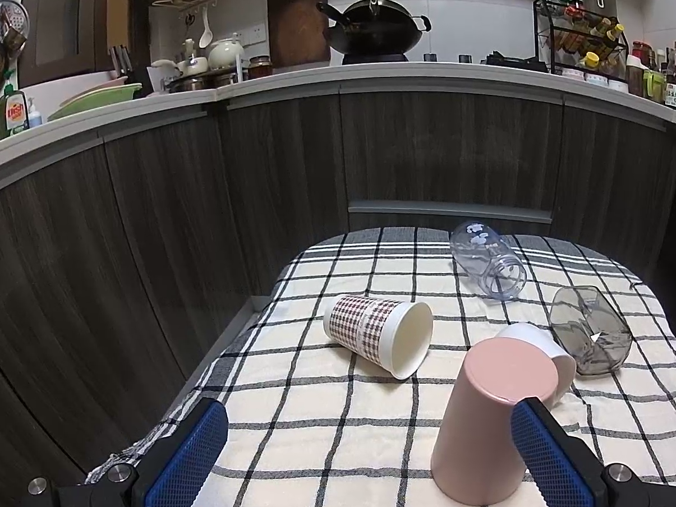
For horizontal centring in the image, the pink cup seen at (483, 422) has to move to the left.
If the pink cup seen at (483, 422) were picked up and set down at the checked paper cup seen at (379, 335), it would have traveled across the image to the left.
Pushing the pink cup seen at (483, 422) to the checked paper cup seen at (379, 335) moves it, in depth from the camera, farther
The horizontal direction the pink cup seen at (483, 422) must move in the image to reach the checked cloth seen at (317, 461) is left.
Toward the checked paper cup seen at (379, 335), the checked cloth seen at (317, 461) must move in the image in this vertical direction: up.
